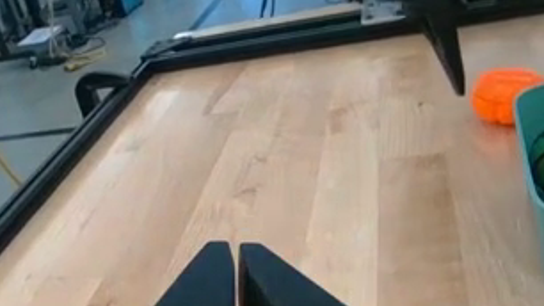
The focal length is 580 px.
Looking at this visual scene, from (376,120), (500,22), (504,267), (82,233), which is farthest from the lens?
(500,22)

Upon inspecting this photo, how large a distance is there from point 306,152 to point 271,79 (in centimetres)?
19.2

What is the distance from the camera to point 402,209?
406mm

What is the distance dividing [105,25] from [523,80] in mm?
4101

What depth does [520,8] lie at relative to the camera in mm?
678

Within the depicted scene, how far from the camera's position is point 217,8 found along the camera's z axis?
3.814 m

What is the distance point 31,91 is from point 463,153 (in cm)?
346.9

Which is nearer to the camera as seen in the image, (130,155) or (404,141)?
(404,141)

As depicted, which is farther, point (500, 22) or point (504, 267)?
point (500, 22)

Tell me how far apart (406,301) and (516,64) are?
33.0 centimetres

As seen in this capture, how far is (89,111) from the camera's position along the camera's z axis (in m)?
0.716

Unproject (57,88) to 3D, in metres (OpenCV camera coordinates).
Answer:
(-1.321, -0.402, 3.406)

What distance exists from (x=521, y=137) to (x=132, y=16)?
416.5 cm

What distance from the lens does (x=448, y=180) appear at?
427 mm

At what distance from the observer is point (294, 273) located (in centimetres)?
9.2

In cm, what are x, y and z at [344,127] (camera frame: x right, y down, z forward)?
(6.1, -2.3, 52.9)

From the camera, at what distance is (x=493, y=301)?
1.047 feet

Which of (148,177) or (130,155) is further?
(130,155)

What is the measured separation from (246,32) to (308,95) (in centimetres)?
21.7

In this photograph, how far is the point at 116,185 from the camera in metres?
0.515

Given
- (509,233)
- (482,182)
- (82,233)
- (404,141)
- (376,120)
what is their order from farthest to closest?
(376,120)
(404,141)
(82,233)
(482,182)
(509,233)

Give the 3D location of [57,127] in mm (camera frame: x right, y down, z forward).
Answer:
(-1103, -134, 2839)

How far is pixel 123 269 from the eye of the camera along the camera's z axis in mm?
402
